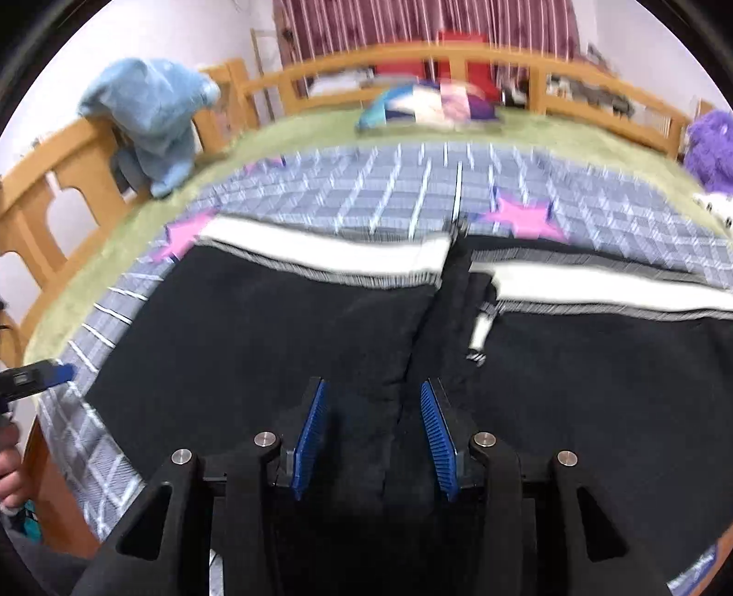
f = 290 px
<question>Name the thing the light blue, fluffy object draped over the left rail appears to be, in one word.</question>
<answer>Plushie</answer>
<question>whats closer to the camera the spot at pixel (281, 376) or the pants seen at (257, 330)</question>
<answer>spot at pixel (281, 376)</answer>
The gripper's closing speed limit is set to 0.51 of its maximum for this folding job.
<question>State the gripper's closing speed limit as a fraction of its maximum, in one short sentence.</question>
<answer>The closing speed limit is 0.51 of the maximum.</answer>
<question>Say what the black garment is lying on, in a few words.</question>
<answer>A patterned sheet on the bed</answer>
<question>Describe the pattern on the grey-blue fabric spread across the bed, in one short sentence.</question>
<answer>It has a white grid of crossing lines with pink stars.</answer>
